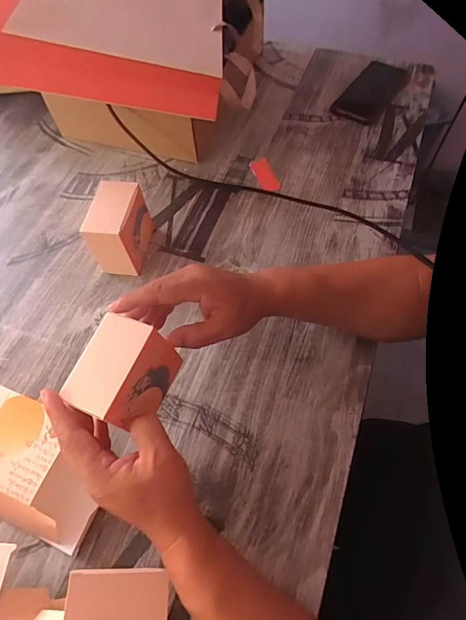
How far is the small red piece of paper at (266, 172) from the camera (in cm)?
62.9
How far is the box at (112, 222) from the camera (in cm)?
52.8
